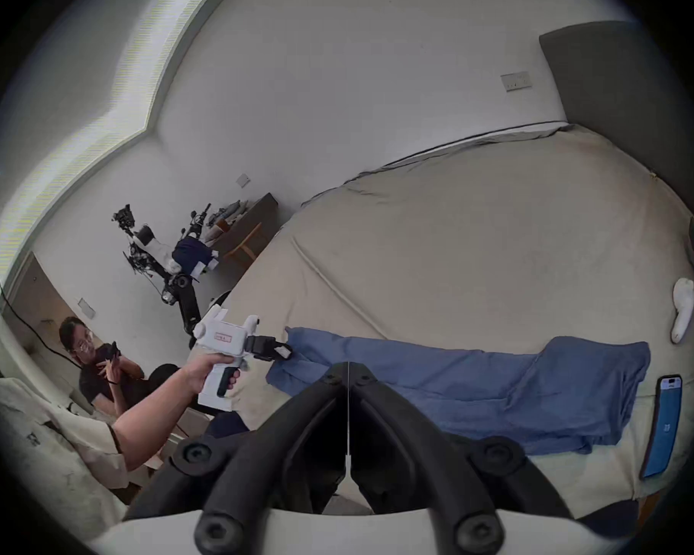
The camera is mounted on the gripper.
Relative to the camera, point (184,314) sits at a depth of 4.5 feet.
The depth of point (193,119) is 4.3 feet.
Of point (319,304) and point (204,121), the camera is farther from point (204,121).
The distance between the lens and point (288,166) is 5.0 feet.
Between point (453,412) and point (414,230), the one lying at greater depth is point (414,230).
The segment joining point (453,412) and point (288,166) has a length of 5.8 feet.
